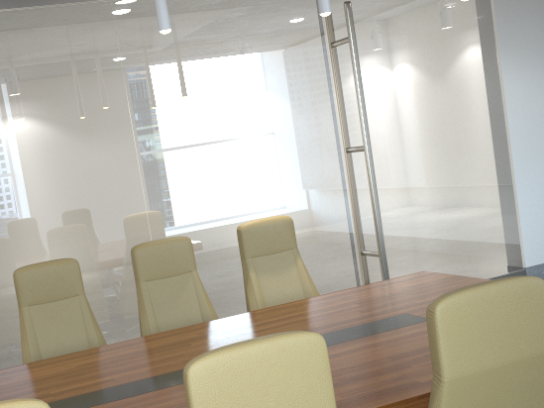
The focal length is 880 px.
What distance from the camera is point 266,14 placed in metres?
8.17

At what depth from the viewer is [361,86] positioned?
836 centimetres

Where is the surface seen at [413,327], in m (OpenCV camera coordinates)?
(0.73, 0.63, 4.53)

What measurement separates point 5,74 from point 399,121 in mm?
3810

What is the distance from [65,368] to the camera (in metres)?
4.74

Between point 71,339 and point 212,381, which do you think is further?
point 71,339

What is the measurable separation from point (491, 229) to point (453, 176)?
0.73 m

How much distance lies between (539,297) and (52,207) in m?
5.29

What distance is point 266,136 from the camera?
8171 mm

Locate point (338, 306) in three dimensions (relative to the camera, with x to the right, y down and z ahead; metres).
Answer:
(0.40, 0.62, 5.35)

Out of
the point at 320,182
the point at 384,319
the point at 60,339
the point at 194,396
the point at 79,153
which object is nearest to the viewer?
the point at 194,396

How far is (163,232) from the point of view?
7772mm

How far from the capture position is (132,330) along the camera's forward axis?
766cm

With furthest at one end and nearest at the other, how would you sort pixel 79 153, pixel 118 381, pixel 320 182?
pixel 320 182
pixel 79 153
pixel 118 381

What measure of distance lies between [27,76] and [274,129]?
2.29 meters

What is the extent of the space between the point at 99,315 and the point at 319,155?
2.56 metres

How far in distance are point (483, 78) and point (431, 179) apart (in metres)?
1.20

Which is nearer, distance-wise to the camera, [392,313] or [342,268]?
[392,313]

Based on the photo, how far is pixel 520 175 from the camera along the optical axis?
30.8ft

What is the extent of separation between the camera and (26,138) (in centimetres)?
729

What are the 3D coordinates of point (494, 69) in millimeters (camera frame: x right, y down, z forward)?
(2286, -1375, 9256)

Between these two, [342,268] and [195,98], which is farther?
[342,268]

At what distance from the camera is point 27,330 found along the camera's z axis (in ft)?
18.1
